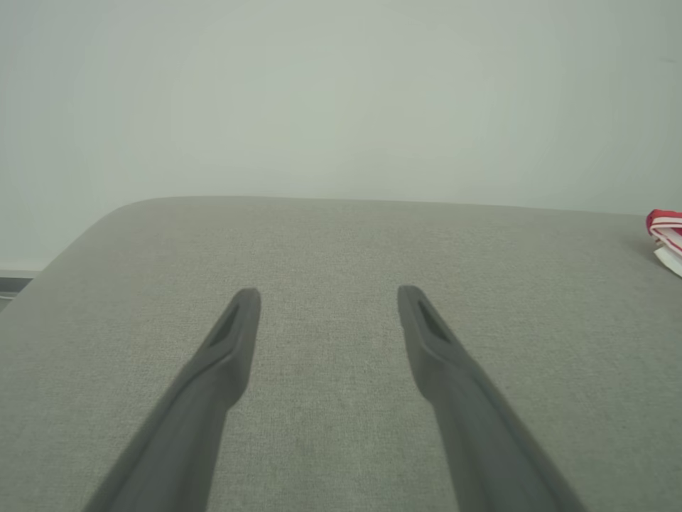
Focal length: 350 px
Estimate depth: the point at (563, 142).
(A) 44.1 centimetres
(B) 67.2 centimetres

B

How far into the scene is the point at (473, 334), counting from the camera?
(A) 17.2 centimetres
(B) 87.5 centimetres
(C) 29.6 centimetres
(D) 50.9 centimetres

C

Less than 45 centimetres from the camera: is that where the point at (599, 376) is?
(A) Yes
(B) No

A

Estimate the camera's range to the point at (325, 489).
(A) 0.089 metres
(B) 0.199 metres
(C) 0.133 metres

B

